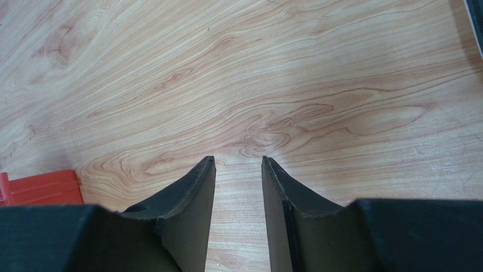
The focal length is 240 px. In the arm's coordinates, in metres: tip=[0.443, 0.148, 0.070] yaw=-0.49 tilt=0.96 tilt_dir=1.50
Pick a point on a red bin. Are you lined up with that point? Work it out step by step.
Red bin: at (42, 187)
Going straight down, the gripper lands at: (270, 154)
Offset right in the picture ≈ -0.293 m
Offset up in the picture ≈ -0.052 m
Picture right, in the arm's axes = (cos(yaw), sin(yaw)) = (cos(-0.49), sin(-0.49)) = (0.882, -0.471)
Picture up, in the arm's axes = (-sin(yaw), cos(yaw)) = (0.471, 0.882)
Move = offset right · picture right + offset up · picture up = -0.293 · (0.882, -0.471) + (-0.052) · (0.471, 0.882) = (-0.283, 0.092) m
Target = tip + move = (0.443, 0.148) + (-0.283, 0.092) = (0.160, 0.240) m
Distance to move = √((-0.283)² + 0.092²) = 0.298 m
Lined up (within 0.02 m)? 0.298 ≥ 0.02, so no
